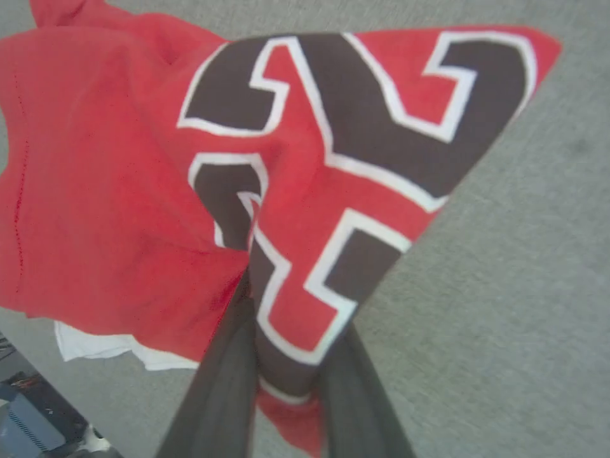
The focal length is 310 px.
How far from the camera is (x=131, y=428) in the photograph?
0.505 feet

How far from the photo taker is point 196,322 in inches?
5.22

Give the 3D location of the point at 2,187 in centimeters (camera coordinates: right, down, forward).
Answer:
(-16.7, -2.3, 15.4)

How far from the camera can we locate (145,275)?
0.13 m

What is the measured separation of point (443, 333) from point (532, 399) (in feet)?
0.13

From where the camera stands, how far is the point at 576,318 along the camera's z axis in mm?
124

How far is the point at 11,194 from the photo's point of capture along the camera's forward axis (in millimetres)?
152

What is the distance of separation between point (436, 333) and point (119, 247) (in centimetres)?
13.9

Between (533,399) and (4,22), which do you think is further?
(4,22)

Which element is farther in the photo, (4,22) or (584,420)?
(4,22)

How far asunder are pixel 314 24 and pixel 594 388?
18.7cm

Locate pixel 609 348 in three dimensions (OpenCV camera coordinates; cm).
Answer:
(11.2, 4.4, 12.2)

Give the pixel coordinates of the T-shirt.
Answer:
(120,191)

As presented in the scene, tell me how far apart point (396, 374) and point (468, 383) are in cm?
2.7

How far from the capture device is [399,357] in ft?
0.43

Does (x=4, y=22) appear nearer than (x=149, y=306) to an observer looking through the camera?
No

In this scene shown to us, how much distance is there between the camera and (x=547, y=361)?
0.408 ft

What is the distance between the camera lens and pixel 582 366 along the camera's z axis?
12.3cm
